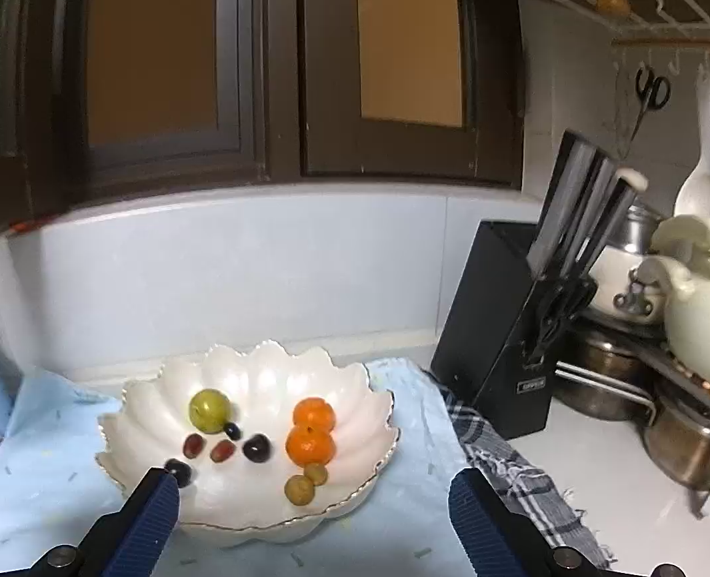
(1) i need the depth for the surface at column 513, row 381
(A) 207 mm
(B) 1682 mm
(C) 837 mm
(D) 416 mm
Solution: D
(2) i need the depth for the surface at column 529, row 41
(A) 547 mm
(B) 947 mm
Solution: A
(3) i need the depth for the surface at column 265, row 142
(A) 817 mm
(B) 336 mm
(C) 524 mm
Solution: C
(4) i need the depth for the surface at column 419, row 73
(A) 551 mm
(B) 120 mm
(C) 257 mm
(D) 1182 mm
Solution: A
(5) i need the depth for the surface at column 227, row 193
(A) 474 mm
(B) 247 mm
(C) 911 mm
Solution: A
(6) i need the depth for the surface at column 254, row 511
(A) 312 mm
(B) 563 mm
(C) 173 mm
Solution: A
